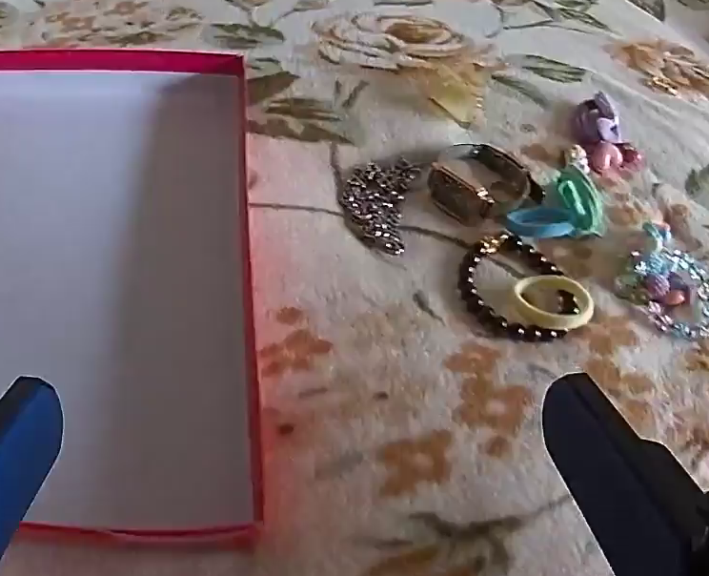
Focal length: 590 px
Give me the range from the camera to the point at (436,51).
41.9 cm

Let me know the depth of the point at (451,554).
18.4 cm

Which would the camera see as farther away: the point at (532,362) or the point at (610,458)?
the point at (532,362)

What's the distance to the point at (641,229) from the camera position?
31.7 cm

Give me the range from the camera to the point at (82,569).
16.9 cm

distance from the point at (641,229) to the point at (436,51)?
20.8 cm

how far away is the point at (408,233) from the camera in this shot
29.8 cm

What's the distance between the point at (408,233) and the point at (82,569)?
21.5 cm

